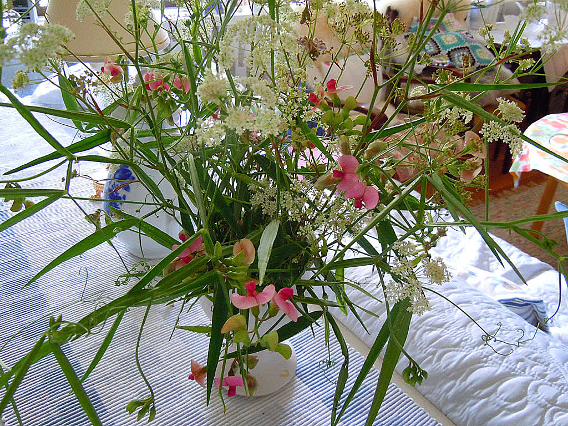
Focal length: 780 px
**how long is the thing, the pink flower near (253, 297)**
33 mm

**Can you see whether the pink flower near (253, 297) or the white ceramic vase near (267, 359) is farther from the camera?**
the white ceramic vase

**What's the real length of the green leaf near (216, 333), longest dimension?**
98 mm

